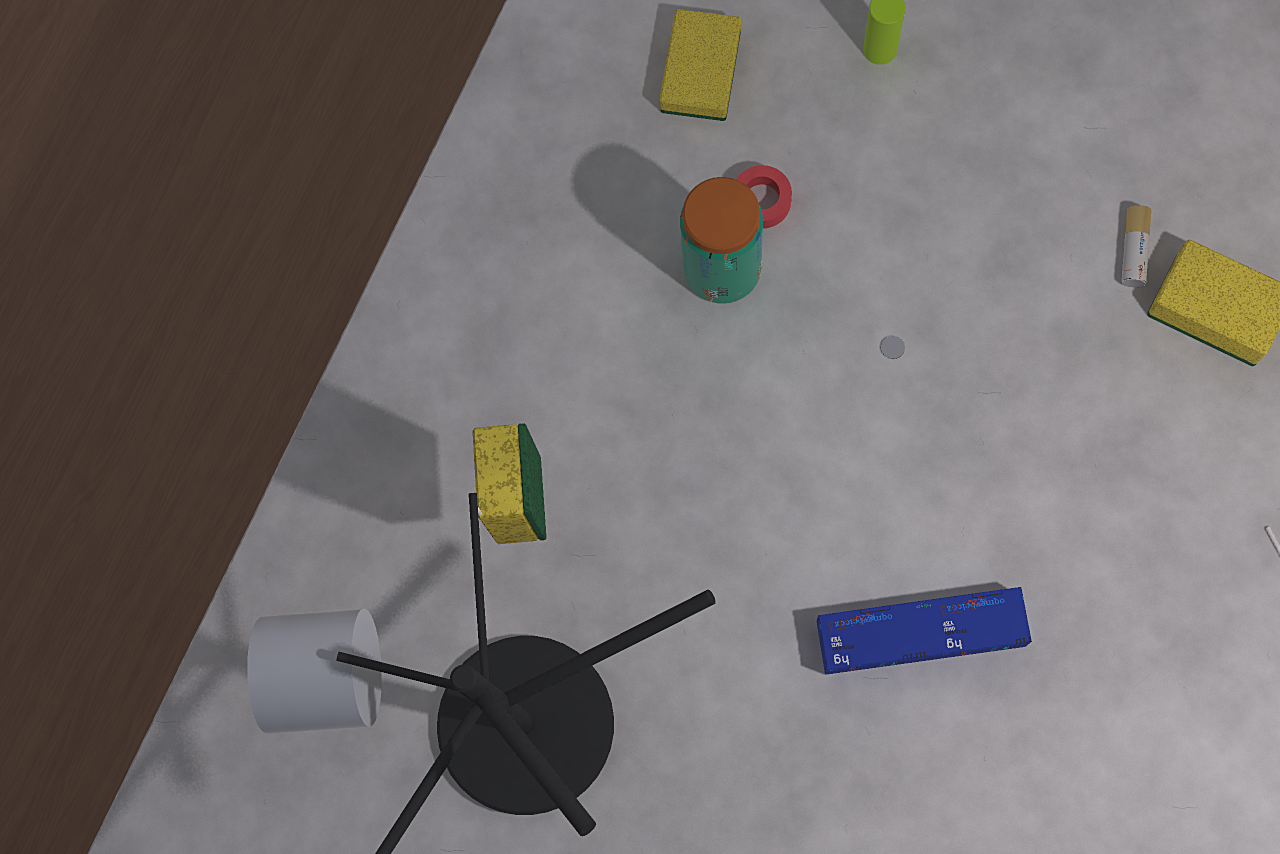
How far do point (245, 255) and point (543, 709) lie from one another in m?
1.10

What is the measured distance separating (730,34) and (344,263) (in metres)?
0.90

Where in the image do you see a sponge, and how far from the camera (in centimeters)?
[1219,303], 149.0 centimeters

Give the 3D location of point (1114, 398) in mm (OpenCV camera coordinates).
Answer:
(413, -25, 1514)

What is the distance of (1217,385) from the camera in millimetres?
1512

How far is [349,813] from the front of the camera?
1.46 meters

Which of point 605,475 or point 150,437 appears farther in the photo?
point 150,437

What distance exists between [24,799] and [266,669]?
1.12 meters

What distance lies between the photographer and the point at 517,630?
1.49 m

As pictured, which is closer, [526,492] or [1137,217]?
[526,492]

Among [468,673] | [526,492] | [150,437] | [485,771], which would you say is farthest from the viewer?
[150,437]

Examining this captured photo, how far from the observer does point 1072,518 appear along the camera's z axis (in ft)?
4.89

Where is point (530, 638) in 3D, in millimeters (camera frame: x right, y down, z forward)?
(-93, 179, 1475)

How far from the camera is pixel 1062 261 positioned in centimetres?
154.8

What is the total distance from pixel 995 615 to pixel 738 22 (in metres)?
0.59

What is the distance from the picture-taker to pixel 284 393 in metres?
2.29

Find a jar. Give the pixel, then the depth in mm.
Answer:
(721, 240), 1425 mm

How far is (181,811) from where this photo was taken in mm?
1468

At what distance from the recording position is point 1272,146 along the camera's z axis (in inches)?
61.62
